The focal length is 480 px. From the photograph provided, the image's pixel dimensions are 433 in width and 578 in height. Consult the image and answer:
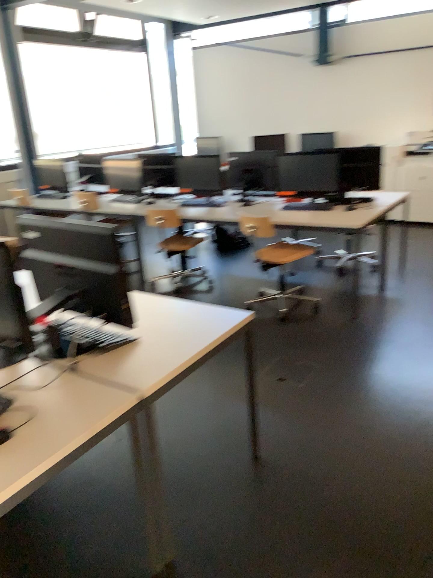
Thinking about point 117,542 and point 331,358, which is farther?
point 331,358

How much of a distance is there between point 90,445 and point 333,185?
3345 millimetres

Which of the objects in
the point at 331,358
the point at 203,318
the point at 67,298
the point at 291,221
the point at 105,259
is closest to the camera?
the point at 105,259

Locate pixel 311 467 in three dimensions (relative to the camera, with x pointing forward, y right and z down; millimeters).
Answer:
(2205, 440, 848)

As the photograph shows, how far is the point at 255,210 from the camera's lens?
405 cm

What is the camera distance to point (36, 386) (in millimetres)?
1616

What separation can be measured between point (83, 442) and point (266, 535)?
92 centimetres

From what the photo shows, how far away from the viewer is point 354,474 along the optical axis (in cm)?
215

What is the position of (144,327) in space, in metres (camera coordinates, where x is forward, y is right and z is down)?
(2.04, -0.30, 0.19)

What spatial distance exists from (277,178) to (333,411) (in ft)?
7.51

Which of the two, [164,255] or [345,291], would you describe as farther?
[164,255]

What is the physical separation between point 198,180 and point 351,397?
8.68 ft

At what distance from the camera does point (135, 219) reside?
4418 mm

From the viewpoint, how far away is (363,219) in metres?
3.68

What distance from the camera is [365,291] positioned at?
4289 millimetres

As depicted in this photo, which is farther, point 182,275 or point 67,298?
point 182,275

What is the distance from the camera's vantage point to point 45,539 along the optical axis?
1.90 m

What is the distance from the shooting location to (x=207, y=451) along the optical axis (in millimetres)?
2363

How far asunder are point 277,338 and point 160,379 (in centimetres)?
203

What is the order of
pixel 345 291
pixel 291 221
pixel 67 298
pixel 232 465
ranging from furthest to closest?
pixel 345 291
pixel 291 221
pixel 232 465
pixel 67 298

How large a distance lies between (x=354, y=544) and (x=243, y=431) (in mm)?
834

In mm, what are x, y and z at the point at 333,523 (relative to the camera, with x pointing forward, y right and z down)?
(1893, 467, 951)

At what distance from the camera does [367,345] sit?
130 inches
